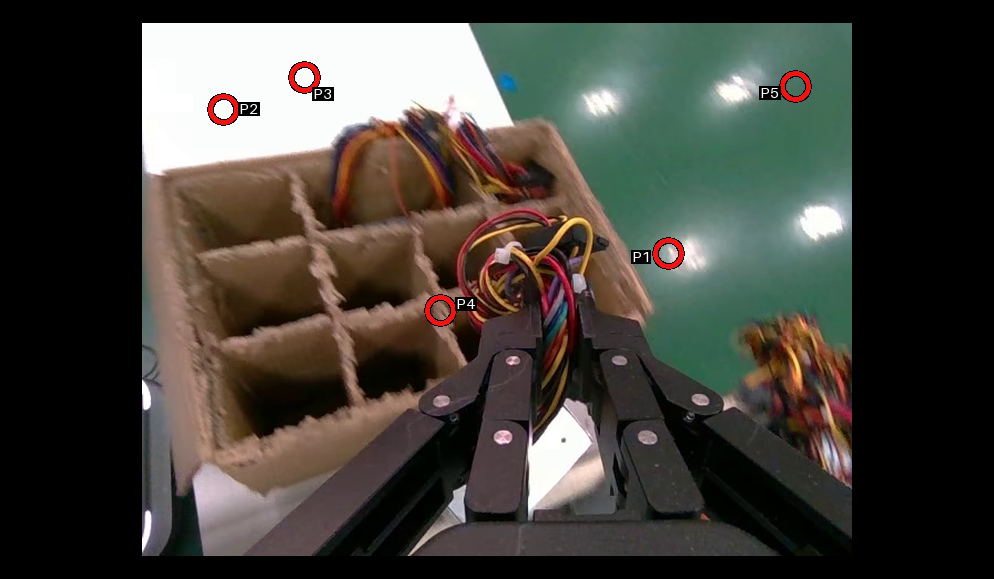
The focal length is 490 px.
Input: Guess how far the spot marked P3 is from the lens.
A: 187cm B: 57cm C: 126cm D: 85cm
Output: D
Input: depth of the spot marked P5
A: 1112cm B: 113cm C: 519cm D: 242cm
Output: D
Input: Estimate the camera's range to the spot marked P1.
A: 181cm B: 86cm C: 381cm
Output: A
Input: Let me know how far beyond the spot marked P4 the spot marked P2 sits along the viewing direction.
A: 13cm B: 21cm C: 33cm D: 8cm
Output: C
